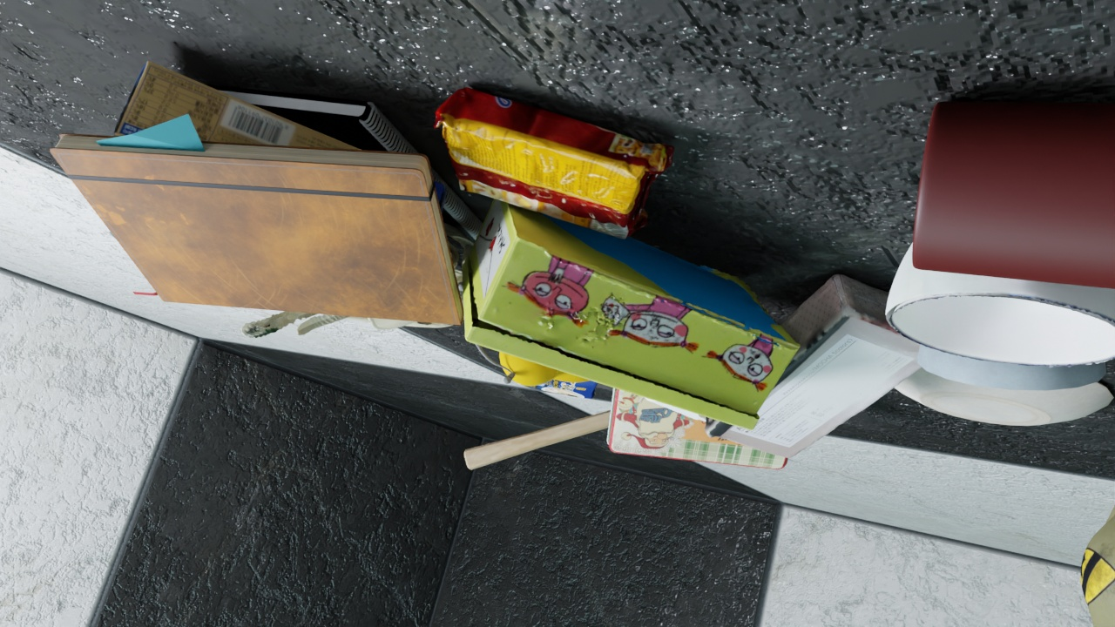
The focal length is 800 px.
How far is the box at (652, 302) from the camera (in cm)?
57.2
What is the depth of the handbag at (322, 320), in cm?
70.4
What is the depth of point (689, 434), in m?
0.866
